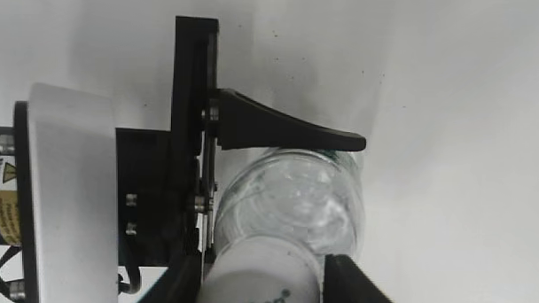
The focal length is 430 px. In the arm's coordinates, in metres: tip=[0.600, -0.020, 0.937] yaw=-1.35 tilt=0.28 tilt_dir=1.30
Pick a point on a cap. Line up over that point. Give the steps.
Cap: at (261, 301)
Going straight down, the gripper lands at: (263, 287)
Error right in the picture: about 0.005 m
Error up in the picture: about 0.007 m (as if seen from straight overhead; perspective puts the point's pixel below the landing spot)
Picture right, in the arm's axes = (cos(yaw), sin(yaw)) = (cos(-1.35), sin(-1.35)) = (0.219, -0.976)
Picture up, in the arm's axes = (-sin(yaw), cos(yaw)) = (0.976, 0.219)
Move = error right * picture right + error up * picture up = 0.005 * (0.219, -0.976) + 0.007 * (0.976, 0.219) = (0.008, -0.003) m
New position = tip + move = (0.600, -0.020) + (0.008, -0.003) = (0.608, -0.023) m
Distance to move = sqrt(0.008^2 + (-0.003)^2) = 0.009 m
Lined up before moving (within 0.02 m)? 0.009 < 0.02, so yes
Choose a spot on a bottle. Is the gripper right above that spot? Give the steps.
Bottle: at (292, 199)
Going straight down, the gripper lands at: (263, 287)
Error right in the picture: about 0.002 m
Error up in the picture: about 0.015 m
Picture right, in the arm's axes = (cos(yaw), sin(yaw)) = (cos(-1.35), sin(-1.35)) = (0.219, -0.976)
Picture up, in the arm's axes = (-sin(yaw), cos(yaw)) = (0.976, 0.219)
Move = error right * picture right + error up * picture up = 0.002 * (0.219, -0.976) + 0.015 * (0.976, 0.219) = (0.015, 0.001) m
New position = tip + move = (0.600, -0.020) + (0.015, 0.001) = (0.615, -0.019) m
Distance to move = sqrt(0.015^2 + 0.001^2) = 0.015 m
Lined up (within 0.02 m)? 0.015 < 0.02, so yes
